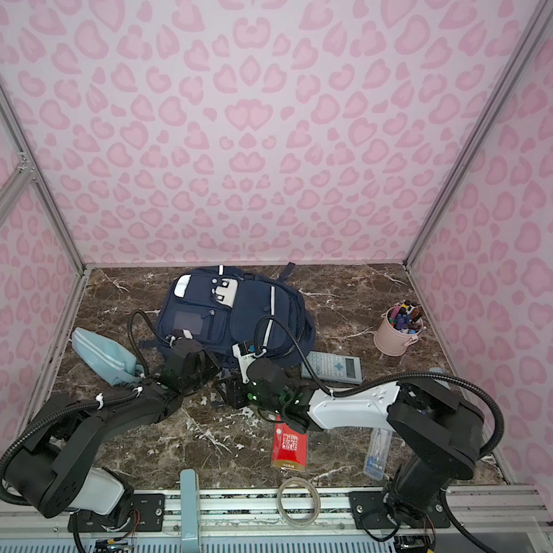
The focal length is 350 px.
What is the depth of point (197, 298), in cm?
102.2
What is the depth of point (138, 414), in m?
0.578
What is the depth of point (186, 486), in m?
0.733
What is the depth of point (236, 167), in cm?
99.8
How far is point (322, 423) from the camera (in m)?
0.627
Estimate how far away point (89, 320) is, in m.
1.087
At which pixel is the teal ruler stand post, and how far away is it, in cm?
(189, 480), 74.0 cm
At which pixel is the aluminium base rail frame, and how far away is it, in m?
(306, 514), 0.759 m
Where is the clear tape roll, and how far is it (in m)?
(318, 501), 0.744 m
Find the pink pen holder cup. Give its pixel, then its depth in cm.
(398, 327), 91.5 cm
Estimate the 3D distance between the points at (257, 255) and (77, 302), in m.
0.640
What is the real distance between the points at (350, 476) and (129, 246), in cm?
95.2
